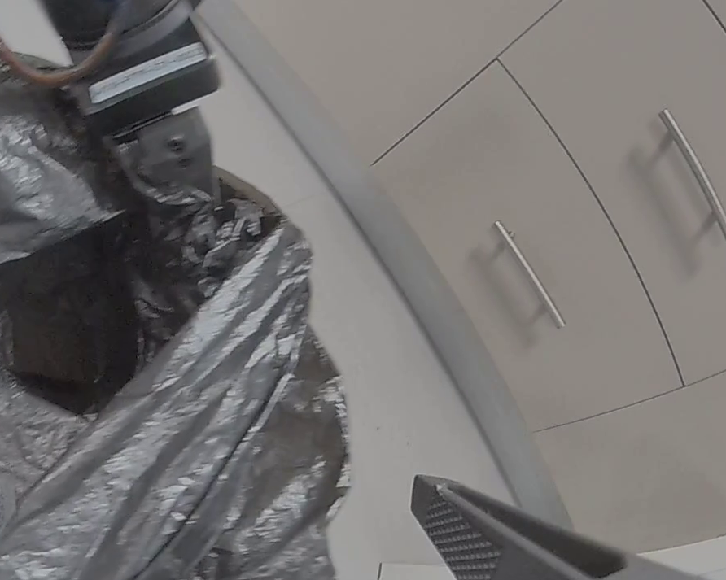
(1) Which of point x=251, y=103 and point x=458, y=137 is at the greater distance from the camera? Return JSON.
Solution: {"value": "point x=251, y=103"}
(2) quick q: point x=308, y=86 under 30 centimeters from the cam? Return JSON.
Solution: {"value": false}
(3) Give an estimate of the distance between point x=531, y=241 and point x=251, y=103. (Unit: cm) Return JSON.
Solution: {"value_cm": 47.9}
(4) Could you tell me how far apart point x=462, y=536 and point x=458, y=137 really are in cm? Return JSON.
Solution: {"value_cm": 51.4}
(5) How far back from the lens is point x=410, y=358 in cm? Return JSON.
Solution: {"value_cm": 67.4}
